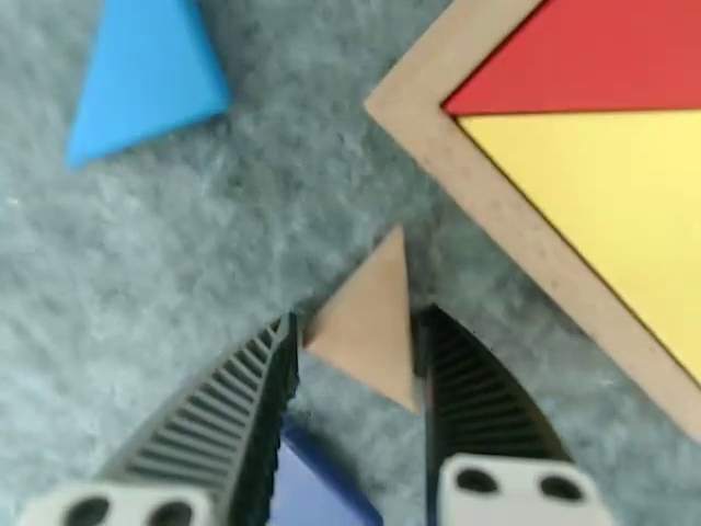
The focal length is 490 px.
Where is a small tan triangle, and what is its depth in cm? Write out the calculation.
Location: (366, 333)
Opposite edges: (309, 328), (410, 318)
Apparent span = √((410 - 309)² + (328 - 318)²) = 101 px
Real span ≈ 2.4 cm
Depth = focal length × real span / apparent span = 490 × 2.4 / 101 = 11.6 cm
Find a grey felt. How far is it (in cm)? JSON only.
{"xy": [163, 273], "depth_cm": 11.5}
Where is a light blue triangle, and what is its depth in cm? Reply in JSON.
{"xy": [148, 70], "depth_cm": 8.8}
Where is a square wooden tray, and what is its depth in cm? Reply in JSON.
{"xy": [492, 208], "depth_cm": 10.2}
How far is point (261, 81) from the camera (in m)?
0.099
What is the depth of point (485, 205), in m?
0.102
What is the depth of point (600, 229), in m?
0.104
